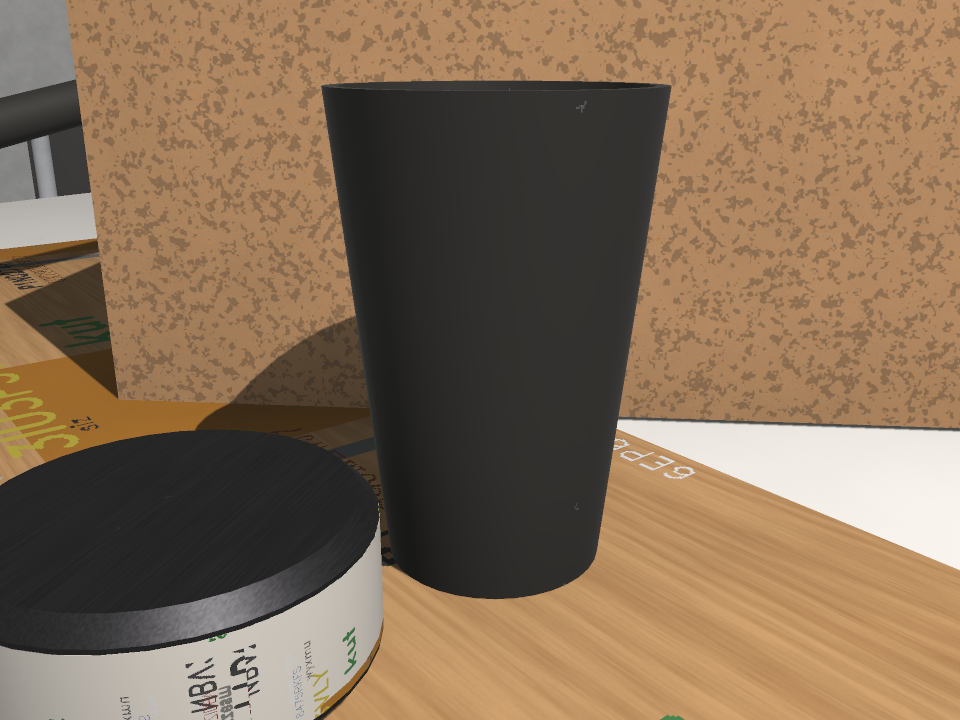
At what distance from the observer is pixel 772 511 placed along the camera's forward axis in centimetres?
25.5

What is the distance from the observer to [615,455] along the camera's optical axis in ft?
0.955

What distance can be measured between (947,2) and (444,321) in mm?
195

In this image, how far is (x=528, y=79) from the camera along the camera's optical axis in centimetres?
29.0

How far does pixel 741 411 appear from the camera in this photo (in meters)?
0.318

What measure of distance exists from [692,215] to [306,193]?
0.128m

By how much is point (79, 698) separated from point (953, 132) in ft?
0.918

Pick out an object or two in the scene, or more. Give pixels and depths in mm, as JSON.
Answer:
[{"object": "cup", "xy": [495, 311], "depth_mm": 185}]

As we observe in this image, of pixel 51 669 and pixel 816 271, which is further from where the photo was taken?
pixel 816 271

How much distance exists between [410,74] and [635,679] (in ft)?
0.644

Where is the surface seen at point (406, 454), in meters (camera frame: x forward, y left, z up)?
(0.207, 0.017, -0.021)

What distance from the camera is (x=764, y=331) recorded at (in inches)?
12.13

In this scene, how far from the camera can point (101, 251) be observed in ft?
1.054

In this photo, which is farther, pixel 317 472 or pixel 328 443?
pixel 328 443

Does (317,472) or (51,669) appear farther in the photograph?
(317,472)

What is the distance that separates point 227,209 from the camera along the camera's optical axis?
312mm

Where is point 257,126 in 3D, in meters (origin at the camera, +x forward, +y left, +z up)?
(0.302, 0.073, 0.077)

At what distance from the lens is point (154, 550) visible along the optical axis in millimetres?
167
